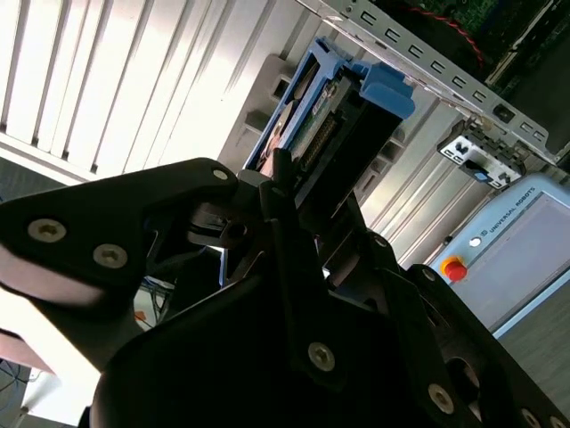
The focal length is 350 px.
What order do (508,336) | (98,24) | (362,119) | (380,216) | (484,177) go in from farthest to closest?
1. (508,336)
2. (380,216)
3. (98,24)
4. (484,177)
5. (362,119)

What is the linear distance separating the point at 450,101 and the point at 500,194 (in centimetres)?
18.6

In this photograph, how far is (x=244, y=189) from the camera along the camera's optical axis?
117mm

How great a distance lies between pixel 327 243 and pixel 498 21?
379 millimetres

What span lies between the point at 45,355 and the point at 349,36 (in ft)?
1.339

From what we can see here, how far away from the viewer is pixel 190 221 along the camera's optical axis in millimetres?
104

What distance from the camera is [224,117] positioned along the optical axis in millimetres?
457

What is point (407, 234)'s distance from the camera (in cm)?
55.0

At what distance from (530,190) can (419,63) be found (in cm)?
31.5

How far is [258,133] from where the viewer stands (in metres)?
0.420

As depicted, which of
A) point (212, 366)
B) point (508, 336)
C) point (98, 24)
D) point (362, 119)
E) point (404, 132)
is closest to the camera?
point (212, 366)

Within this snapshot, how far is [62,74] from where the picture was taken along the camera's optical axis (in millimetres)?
426

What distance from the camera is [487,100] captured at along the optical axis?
28.0 cm

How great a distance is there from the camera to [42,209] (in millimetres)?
71

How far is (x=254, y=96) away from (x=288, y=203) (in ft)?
1.175

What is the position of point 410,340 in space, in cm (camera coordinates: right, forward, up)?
(2.9, 8.1, -2.9)

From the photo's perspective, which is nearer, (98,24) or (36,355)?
(36,355)

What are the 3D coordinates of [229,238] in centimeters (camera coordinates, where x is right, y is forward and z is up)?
(-1.7, 11.1, -0.8)

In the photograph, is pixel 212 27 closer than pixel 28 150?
Yes

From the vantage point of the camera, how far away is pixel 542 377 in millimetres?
2112

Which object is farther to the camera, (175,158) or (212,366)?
(175,158)

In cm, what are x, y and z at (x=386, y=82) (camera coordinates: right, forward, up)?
(3.4, 11.6, 4.3)

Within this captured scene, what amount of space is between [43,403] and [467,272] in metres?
2.189
